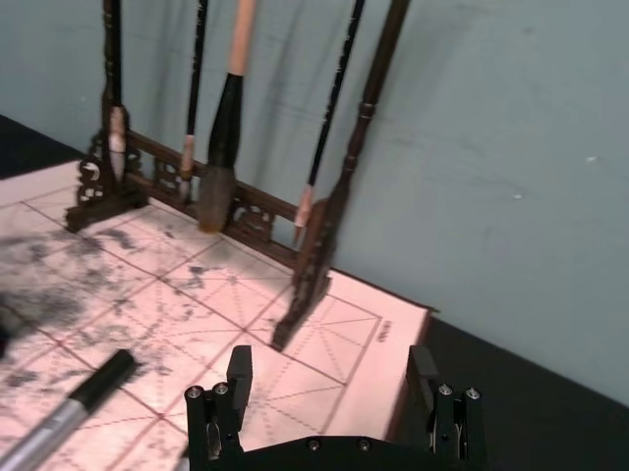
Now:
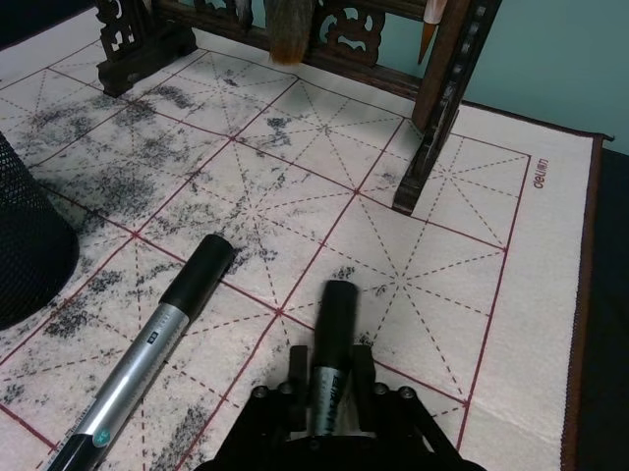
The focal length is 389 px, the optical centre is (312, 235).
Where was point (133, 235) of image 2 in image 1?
[57, 343]
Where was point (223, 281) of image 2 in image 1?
[121, 387]
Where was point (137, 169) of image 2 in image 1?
[75, 291]
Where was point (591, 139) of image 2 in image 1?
[423, 310]
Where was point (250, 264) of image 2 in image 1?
[147, 376]
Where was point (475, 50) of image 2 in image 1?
[328, 245]
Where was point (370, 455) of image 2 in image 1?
on the gripper
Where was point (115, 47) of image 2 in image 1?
[85, 198]
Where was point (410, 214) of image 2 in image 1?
[280, 351]
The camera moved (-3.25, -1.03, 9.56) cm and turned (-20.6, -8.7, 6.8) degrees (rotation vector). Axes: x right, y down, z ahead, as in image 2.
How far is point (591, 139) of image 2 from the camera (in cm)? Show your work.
Same point in image 1: (423, 310)
Lens distortion: small
Without the rotation = (423, 310) rotated by (20.6, 8.7, -6.8) degrees = (491, 151)
Disparity in x = 491 − 591 = -100 px
Pixels from centre = 491 − 312 = 179 px
Depth = (focal length × move right − pixels from centre × move ahead) ÷ disparity = (389 × (-3.25) − 179 × 9.56) ÷ (-100) = (-1264.25 − 1711.24) ÷ (-100) = -2975.49 ÷ (-100) = 29.8 cm
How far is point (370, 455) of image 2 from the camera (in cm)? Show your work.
Same point in image 1: it moves with the camera, so can't triangulate
Estimated depth ≈ 10.6 cm
